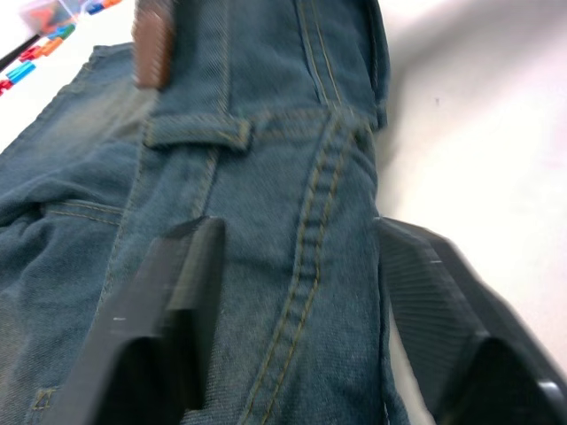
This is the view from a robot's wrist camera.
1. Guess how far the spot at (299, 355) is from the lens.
0.110 meters
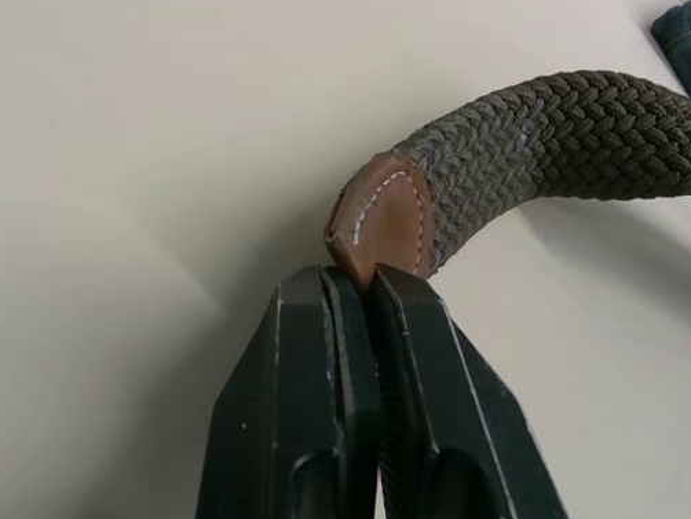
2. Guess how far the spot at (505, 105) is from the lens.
0.134 meters
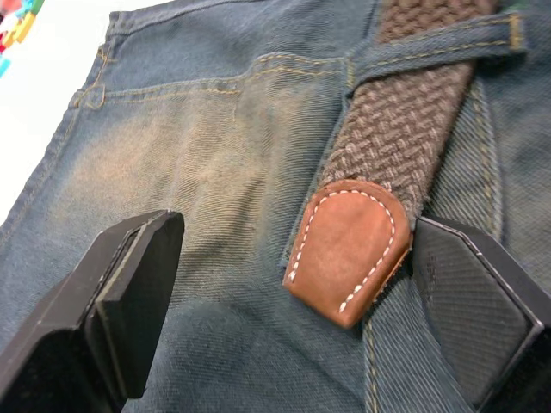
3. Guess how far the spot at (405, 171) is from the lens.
0.098 meters
